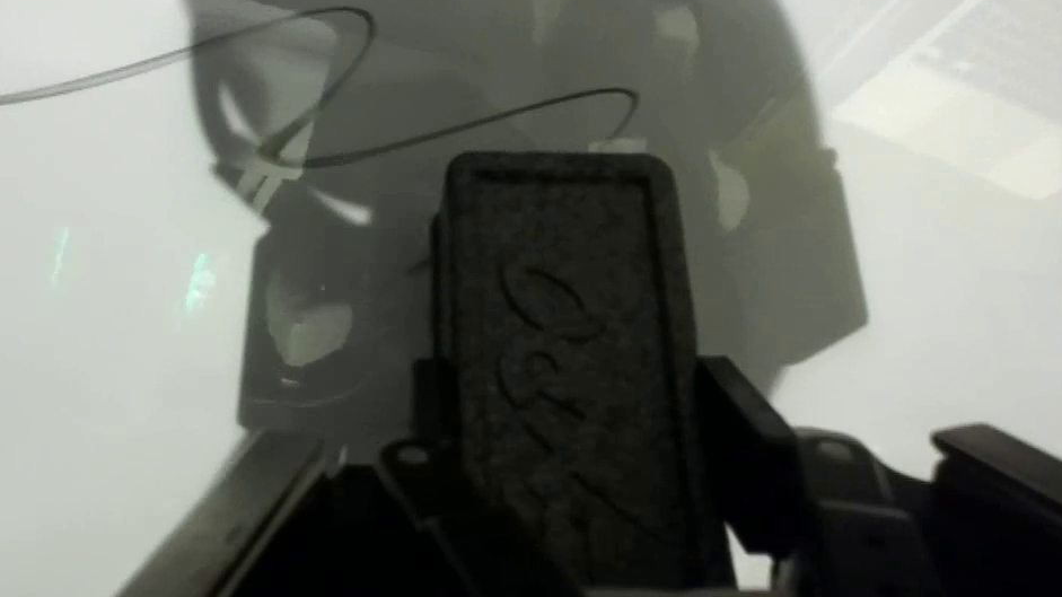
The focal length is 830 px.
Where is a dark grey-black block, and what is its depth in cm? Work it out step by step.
Pixel: (570, 350)
Edges: (450, 390), (696, 354)
Size in pixels = sqrt((696 - 450)^2 + (390 - 354)^2) = 249 px
Physical size: about 4.8 cm
Distance from the camera = focal length * physical size / size in pixels = 830 * 4.8 / 249 = 16.0 cm
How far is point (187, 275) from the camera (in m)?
0.192
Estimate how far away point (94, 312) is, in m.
0.185
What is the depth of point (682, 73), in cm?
24.6
